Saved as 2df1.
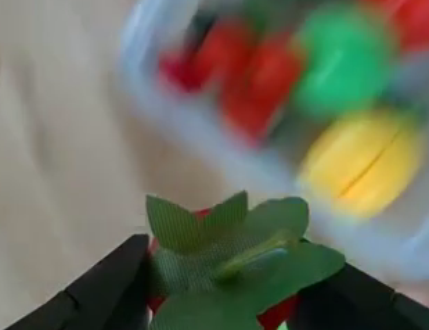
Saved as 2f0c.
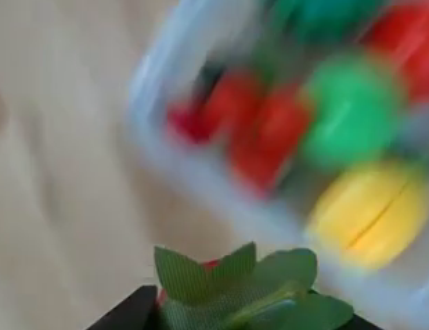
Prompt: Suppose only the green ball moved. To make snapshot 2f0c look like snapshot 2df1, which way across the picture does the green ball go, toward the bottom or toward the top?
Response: Toward the top

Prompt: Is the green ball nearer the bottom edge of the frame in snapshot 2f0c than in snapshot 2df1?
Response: Yes

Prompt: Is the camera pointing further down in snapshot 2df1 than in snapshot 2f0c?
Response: Yes

